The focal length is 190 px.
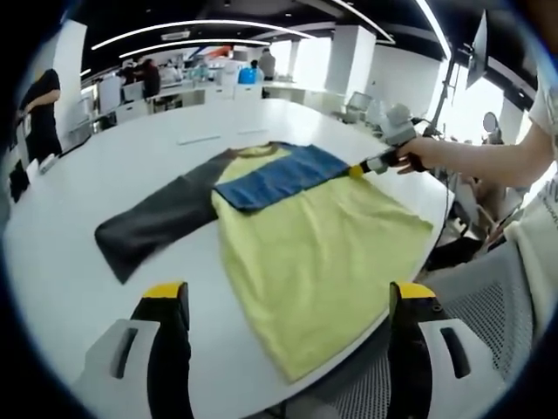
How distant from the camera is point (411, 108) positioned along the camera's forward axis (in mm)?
3117

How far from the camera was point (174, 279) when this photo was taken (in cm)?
16.7

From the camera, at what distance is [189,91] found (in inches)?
67.71

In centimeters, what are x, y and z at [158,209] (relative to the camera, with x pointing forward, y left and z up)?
(22.9, 19.3, -0.3)

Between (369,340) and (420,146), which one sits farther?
(420,146)

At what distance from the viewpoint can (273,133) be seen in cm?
55.6

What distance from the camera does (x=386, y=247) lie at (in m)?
0.236

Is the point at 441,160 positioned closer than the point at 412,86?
Yes

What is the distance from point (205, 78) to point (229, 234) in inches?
231.78

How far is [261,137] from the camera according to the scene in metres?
0.520

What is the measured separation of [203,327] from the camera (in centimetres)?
13.6

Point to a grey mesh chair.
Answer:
(488,297)

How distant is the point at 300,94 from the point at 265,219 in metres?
3.140

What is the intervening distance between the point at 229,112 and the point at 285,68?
549.7 centimetres

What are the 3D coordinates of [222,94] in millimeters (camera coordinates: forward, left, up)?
(1952, 826, 1440)

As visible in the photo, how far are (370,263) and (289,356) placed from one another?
0.151m

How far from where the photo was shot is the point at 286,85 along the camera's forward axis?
2.752m

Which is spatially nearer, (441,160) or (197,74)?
(441,160)

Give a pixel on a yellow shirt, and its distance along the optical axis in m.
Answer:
[314, 253], 0.215 m

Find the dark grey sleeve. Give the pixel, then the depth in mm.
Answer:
(153,223), 205 mm

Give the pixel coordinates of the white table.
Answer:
(70, 201)
